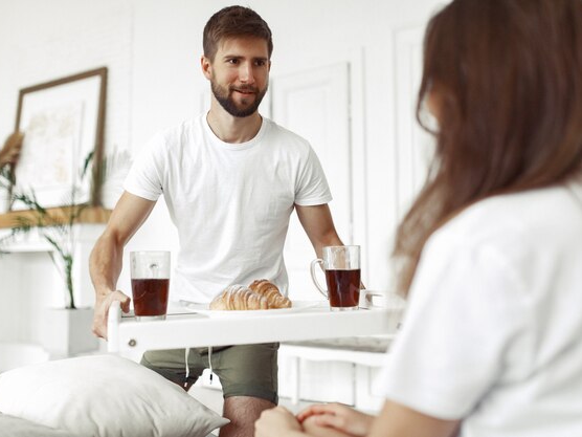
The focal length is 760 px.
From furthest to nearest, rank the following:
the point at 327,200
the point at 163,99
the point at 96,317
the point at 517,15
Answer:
the point at 163,99
the point at 327,200
the point at 96,317
the point at 517,15

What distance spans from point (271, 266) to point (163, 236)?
9.85 feet

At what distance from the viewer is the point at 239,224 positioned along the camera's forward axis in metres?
2.19

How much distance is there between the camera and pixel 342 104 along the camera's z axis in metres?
4.31

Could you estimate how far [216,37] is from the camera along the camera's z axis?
2.15m

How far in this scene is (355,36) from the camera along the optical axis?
14.1ft

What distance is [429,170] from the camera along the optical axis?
0.80 meters

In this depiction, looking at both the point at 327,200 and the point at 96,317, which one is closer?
the point at 96,317

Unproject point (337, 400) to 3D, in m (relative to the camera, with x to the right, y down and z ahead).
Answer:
(0.26, 1.01, 4.22)

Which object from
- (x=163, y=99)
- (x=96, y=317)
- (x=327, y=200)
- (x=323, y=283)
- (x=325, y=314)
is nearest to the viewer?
(x=325, y=314)

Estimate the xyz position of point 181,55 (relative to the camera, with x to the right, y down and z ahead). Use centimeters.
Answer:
(-74, -110, 515)

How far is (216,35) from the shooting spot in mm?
2150

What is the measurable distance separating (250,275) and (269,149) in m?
0.37

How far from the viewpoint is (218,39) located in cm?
215

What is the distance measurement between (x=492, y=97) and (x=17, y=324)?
6024 mm

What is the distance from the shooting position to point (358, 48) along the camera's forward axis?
4259mm

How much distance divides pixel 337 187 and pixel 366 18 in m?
0.95

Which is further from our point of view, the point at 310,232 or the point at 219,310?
the point at 310,232

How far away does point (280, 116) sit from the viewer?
459 centimetres

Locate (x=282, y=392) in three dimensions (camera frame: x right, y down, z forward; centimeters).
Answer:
(-5, 103, 450)

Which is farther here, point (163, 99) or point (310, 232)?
point (163, 99)

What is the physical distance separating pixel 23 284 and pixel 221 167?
14.8ft

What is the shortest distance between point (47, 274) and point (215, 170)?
4217 millimetres
